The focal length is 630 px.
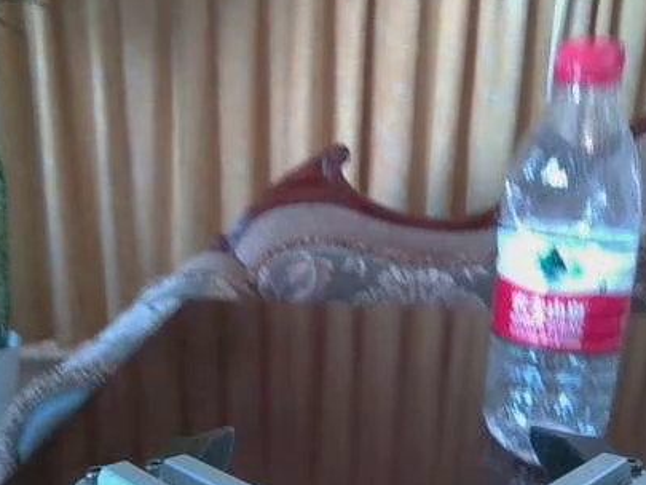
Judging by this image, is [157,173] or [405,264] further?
[157,173]

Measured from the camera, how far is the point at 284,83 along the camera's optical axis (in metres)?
2.242

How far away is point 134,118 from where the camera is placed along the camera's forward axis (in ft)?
7.513

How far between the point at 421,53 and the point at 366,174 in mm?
453

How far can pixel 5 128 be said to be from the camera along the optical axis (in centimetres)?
229.9

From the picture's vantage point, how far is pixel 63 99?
2.285m

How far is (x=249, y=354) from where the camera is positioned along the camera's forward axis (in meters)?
0.465

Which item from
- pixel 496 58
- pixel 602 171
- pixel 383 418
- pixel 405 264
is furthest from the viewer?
pixel 496 58

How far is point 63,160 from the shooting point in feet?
7.586

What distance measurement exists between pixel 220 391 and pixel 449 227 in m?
1.351

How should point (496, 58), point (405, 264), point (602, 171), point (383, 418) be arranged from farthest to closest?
point (496, 58) > point (405, 264) > point (383, 418) > point (602, 171)

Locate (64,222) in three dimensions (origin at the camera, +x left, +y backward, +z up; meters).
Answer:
(0.940, -2.343, 0.069)

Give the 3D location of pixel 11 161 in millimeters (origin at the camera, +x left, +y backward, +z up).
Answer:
(1106, -2309, 283)

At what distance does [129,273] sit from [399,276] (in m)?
1.256

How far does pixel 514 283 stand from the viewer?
12.24 inches

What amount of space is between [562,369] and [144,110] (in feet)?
7.161

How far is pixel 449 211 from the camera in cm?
227.6

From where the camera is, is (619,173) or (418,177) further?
(418,177)

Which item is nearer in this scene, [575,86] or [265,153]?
[575,86]

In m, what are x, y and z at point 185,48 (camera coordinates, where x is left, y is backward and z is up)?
(0.469, -2.240, 0.663)

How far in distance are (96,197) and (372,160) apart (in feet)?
3.308

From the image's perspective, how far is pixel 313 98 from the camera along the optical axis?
2231 millimetres

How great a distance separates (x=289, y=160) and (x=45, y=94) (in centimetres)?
87.6
